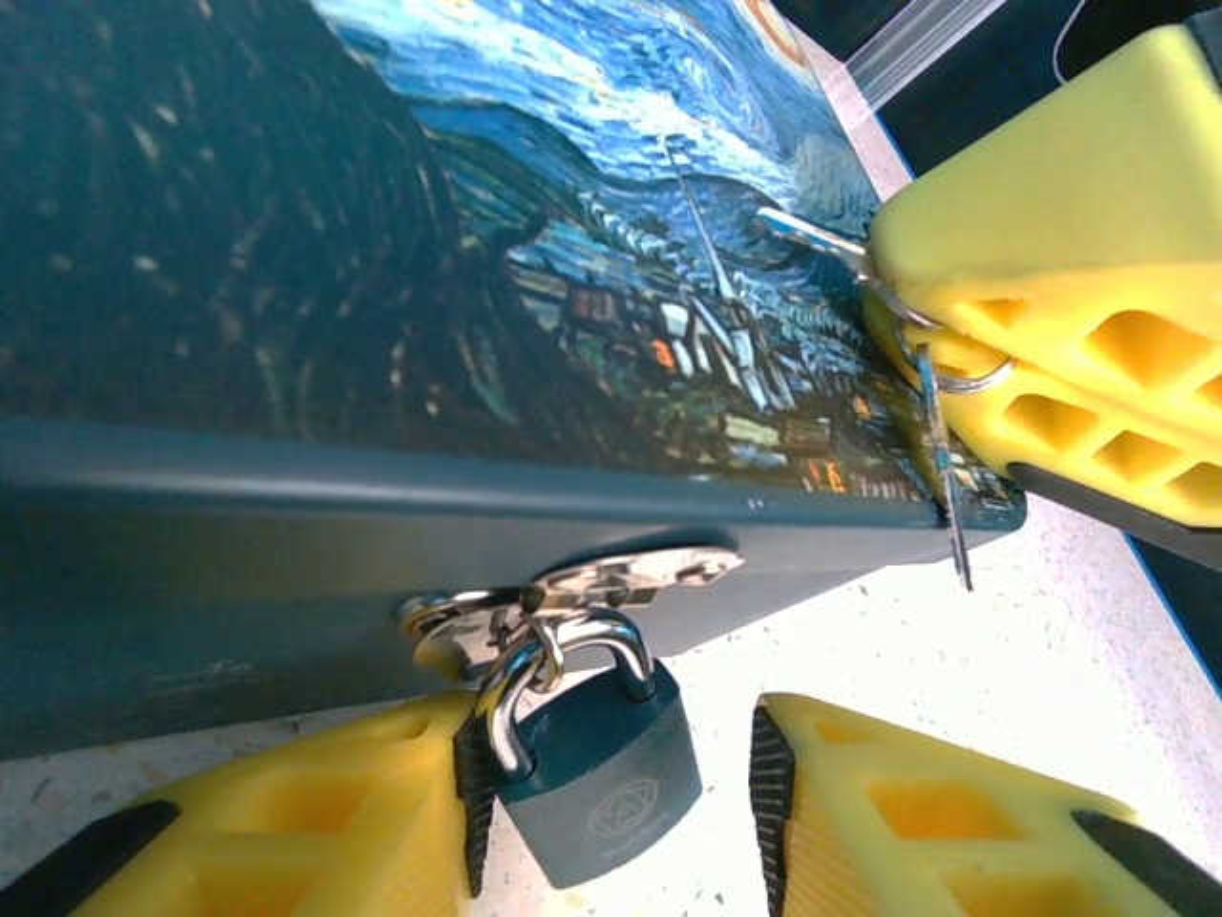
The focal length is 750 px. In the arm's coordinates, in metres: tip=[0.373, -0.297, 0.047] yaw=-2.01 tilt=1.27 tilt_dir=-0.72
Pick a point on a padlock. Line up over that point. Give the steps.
Padlock: at (602, 774)
Where the gripper would land: (621, 730)
Error right in the picture ≈ -0.006 m
Error up in the picture ≈ -0.007 m
Picture right, in the arm's axes = (cos(yaw), sin(yaw)) = (cos(-2.01), sin(-2.01)) = (-0.425, -0.905)
Picture up, in the arm's axes = (-sin(yaw), cos(yaw)) = (0.905, -0.425)
Move = error right * picture right + error up * picture up = -0.006 * (-0.425, -0.905) + (-0.007) * (0.905, -0.425) = (-0.004, 0.008) m
Target = tip + move = (0.373, -0.297) + (-0.004, 0.008) = (0.369, -0.289) m
Length of the move = sqrt((-0.004)^2 + 0.008^2) = 0.009 m
Lined up before moving (within 0.02 m)? 0.009 < 0.02, so yes
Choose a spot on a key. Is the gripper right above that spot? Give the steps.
Key: at (940, 449)
Where the gripper would land: (621, 730)
Error right in the picture ≈ 0.012 m
Error up in the picture ≈ 0.026 m
Picture right, in the arm's axes = (cos(yaw), sin(yaw)) = (cos(-2.01), sin(-2.01)) = (-0.425, -0.905)
Picture up, in the arm's axes = (-sin(yaw), cos(yaw)) = (0.905, -0.425)
Move = error right * picture right + error up * picture up = 0.012 * (-0.425, -0.905) + 0.026 * (0.905, -0.425) = (0.018, -0.022) m
Target = tip + move = (0.373, -0.297) + (0.018, -0.022) = (0.391, -0.319) m
Length of the move = sqrt(0.018^2 + (-0.022)^2) = 0.028 m
Lined up (within 0.02 m)? 0.028 >= 0.02, so no
